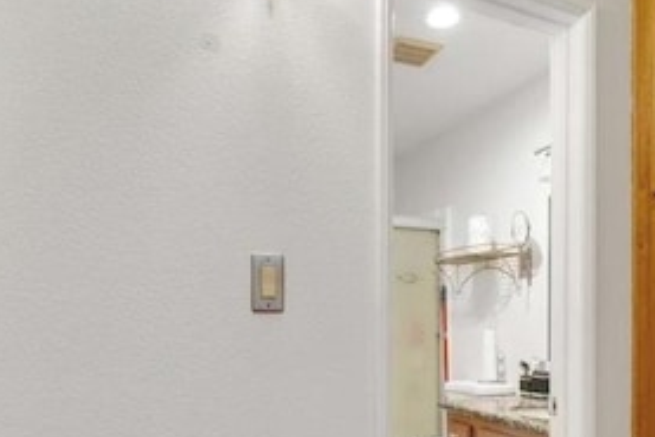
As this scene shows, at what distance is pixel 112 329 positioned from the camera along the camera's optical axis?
1.14 m

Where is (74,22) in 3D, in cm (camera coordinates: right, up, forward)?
(-47, 35, 122)

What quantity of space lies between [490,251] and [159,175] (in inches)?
94.1

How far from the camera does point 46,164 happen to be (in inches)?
45.4

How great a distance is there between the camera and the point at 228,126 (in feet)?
4.26

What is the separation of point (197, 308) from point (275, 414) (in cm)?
28

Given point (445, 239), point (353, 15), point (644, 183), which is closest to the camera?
point (353, 15)

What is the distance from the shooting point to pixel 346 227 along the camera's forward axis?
137cm

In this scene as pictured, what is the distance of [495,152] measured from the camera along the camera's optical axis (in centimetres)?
351

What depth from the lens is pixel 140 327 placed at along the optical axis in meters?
1.16

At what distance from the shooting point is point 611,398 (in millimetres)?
1639

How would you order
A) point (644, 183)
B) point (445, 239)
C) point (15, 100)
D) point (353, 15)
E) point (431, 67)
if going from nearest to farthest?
point (15, 100)
point (353, 15)
point (644, 183)
point (431, 67)
point (445, 239)

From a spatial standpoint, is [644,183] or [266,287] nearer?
[266,287]

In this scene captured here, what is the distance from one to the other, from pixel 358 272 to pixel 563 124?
85 centimetres

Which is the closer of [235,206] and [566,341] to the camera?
[235,206]

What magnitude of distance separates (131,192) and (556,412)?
1.33 m

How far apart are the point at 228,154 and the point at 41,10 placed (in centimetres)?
41

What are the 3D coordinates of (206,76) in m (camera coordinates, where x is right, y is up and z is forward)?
(-0.24, 0.28, 1.30)

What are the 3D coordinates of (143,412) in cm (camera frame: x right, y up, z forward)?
(-36, -39, 114)

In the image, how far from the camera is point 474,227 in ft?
11.1

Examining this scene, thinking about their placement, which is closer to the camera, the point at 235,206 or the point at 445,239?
the point at 235,206

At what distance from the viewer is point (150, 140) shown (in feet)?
4.05

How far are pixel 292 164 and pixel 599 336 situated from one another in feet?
3.38
